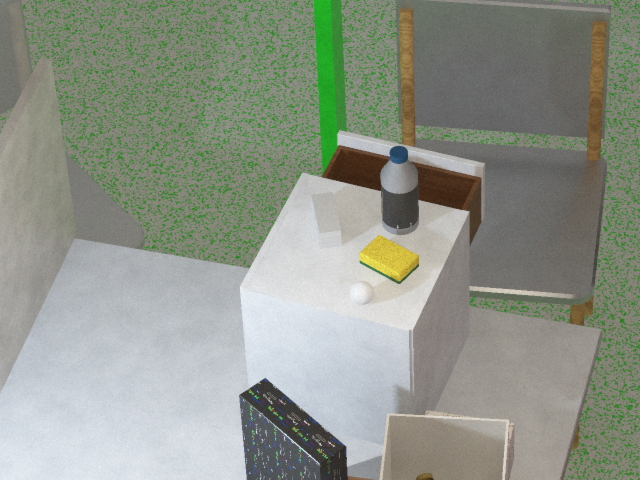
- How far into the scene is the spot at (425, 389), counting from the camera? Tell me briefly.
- The estimated depth of the spot at (425, 389) from the camera is 14.7 feet.
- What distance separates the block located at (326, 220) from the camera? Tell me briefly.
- The block located at (326, 220) sits 14.5 feet from the camera.
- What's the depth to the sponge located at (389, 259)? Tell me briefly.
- In camera coordinates, the sponge located at (389, 259) has a depth of 14.4 feet.
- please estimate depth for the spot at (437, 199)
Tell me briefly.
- The depth of the spot at (437, 199) is 15.3 feet.
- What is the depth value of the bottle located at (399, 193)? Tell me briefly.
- Measured from the camera, the bottle located at (399, 193) is 14.4 feet away.
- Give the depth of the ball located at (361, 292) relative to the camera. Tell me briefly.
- From the lens, the ball located at (361, 292) is about 14.1 feet away.
